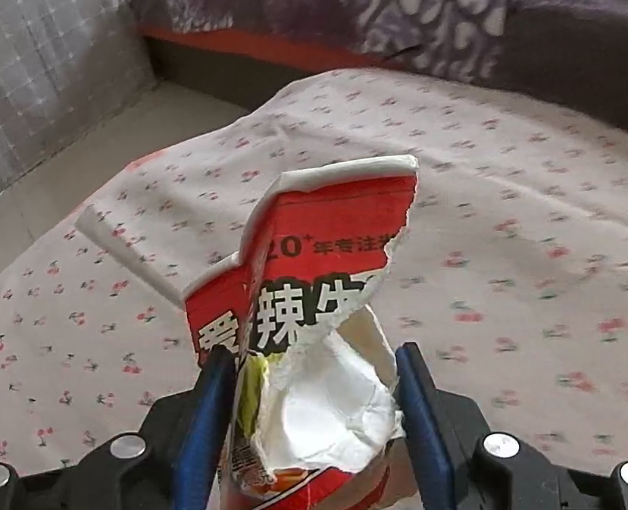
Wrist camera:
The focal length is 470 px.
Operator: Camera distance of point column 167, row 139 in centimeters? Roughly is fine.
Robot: 110
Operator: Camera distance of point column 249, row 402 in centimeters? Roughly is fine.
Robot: 10
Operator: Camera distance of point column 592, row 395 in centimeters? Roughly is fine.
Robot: 21
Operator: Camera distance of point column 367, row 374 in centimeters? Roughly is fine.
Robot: 10
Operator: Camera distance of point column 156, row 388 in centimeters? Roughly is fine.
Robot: 28
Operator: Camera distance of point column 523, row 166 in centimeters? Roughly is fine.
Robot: 33
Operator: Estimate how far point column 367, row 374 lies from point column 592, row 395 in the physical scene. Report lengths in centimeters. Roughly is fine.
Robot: 18
